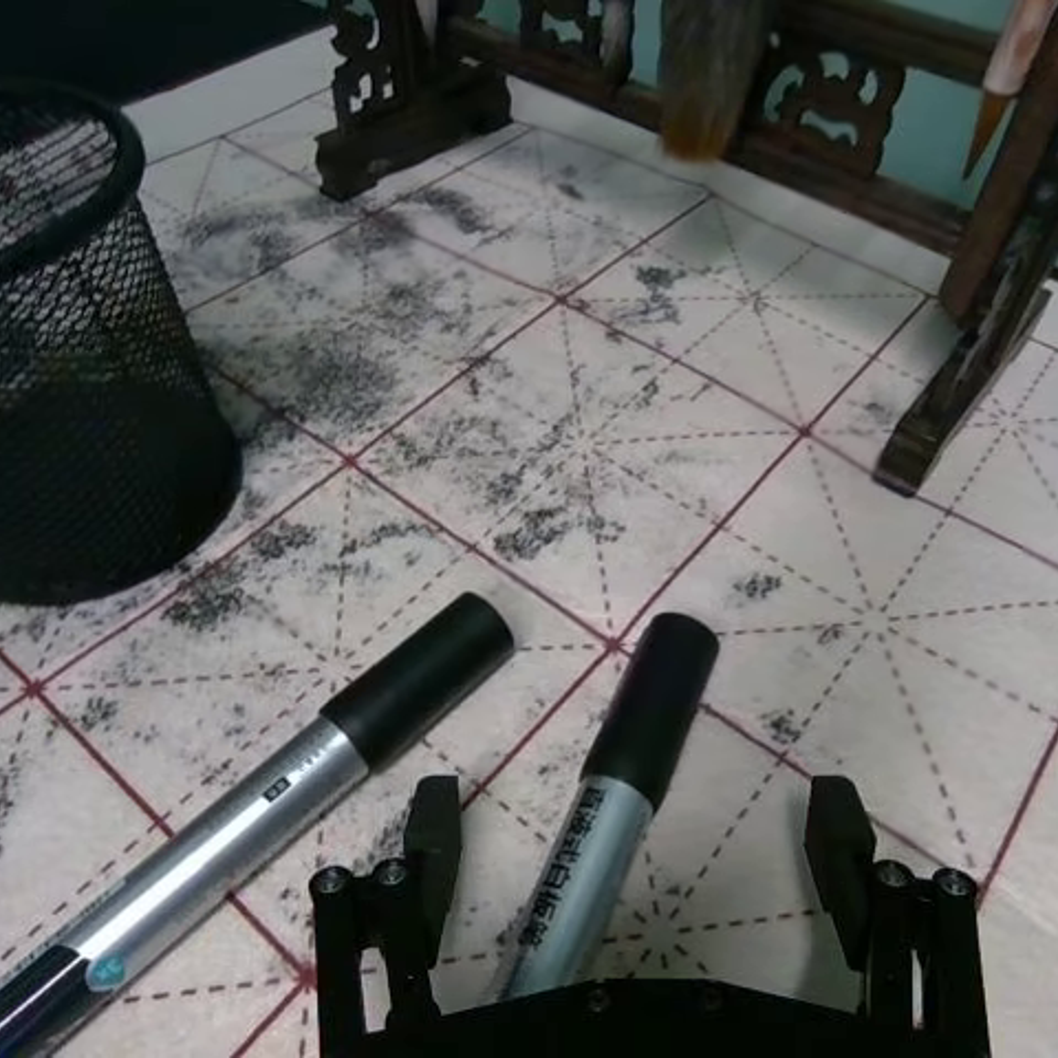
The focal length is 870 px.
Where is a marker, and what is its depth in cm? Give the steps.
Pixel: (366, 726)
Opposite edges: (197, 818), (245, 875)
Apparent size = √((245 − 197)² + (875 − 818)²) = 75 px
Actual size ≈ 1.5 cm
Distance = focal length × actual size ÷ apparent size = 870 × 1.5 ÷ 75 = 17.4 cm
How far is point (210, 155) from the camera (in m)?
0.37
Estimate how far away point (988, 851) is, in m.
0.19
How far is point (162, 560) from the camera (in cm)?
23.1
